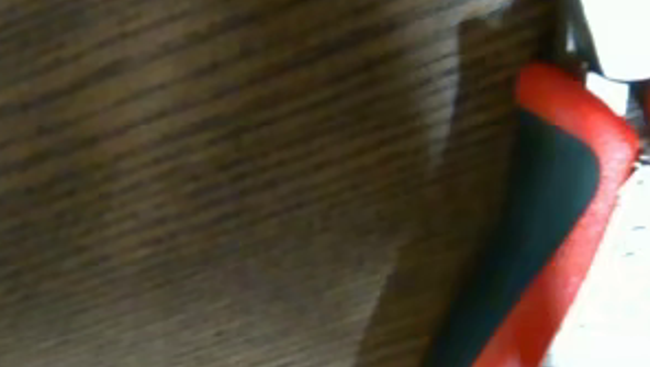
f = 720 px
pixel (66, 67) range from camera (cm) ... 7.8
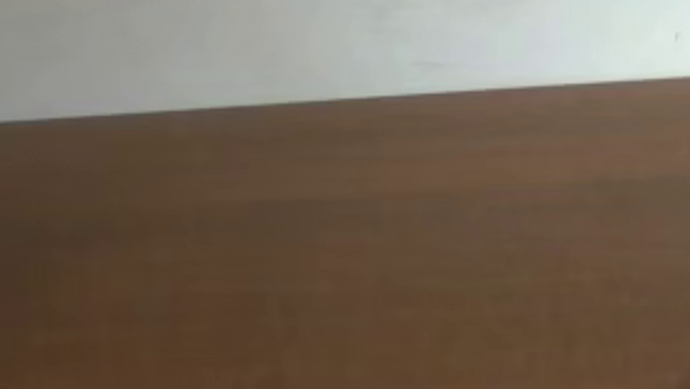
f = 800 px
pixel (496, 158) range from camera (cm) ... 51.5
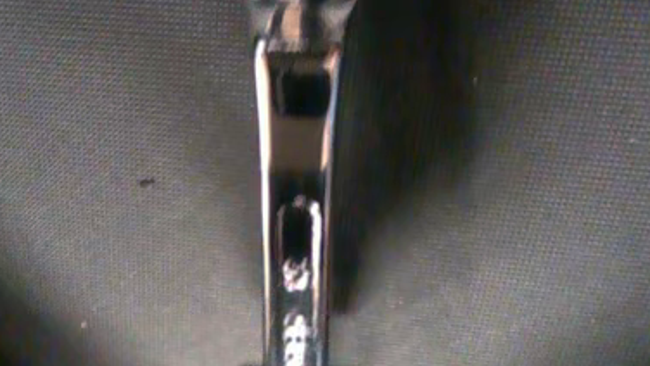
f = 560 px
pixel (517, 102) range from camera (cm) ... 8.9
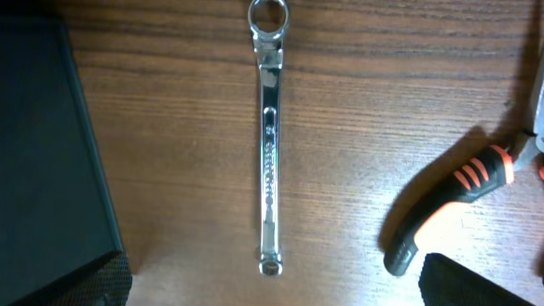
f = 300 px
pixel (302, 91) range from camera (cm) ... 15.4
